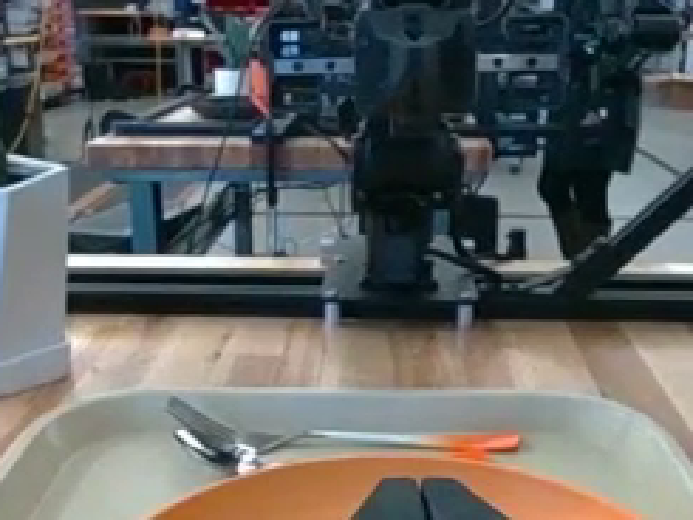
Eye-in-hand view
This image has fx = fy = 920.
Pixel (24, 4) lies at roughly 475 centimeters from the camera.
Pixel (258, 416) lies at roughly 55 centimeters from the camera.
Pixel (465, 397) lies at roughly 55 centimeters from the camera.
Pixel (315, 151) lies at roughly 178 centimeters from the camera.
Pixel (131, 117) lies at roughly 209 centimeters from the camera.
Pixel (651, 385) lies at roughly 62 centimeters from the camera.
